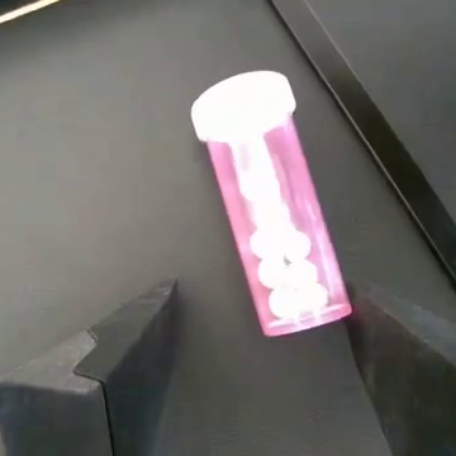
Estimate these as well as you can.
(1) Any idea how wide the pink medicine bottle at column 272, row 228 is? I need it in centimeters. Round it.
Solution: 2 centimeters.
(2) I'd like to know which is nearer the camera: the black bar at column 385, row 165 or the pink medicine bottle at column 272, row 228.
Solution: The pink medicine bottle.
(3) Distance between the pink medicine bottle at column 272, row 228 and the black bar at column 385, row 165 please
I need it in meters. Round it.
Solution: 0.05 meters.
